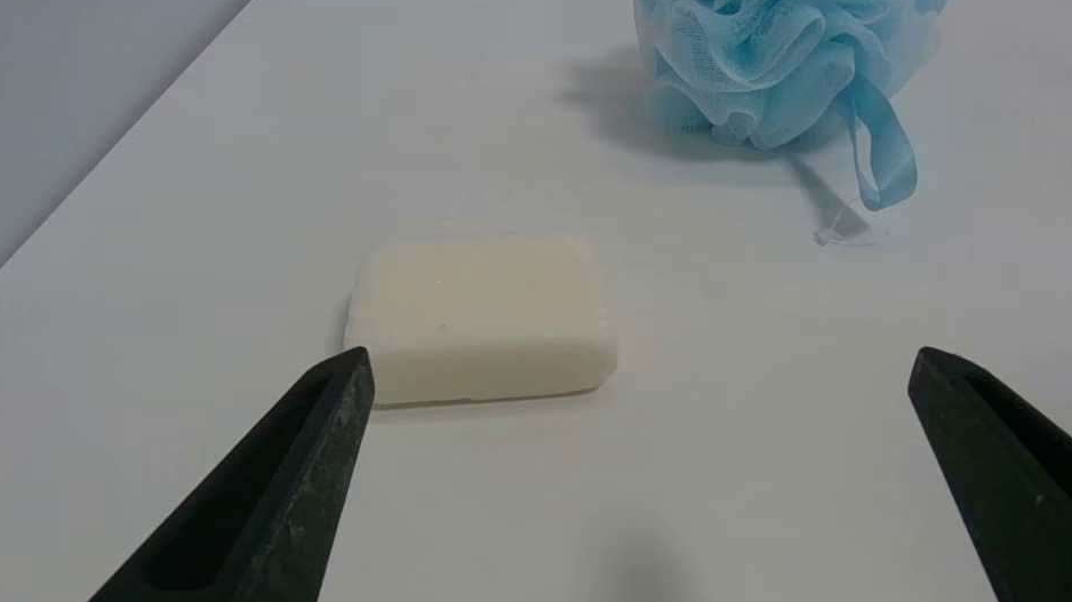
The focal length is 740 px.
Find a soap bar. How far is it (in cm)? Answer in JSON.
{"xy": [481, 316], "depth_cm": 23.0}
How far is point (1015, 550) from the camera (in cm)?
9.7
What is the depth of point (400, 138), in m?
0.38
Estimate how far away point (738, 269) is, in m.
0.29
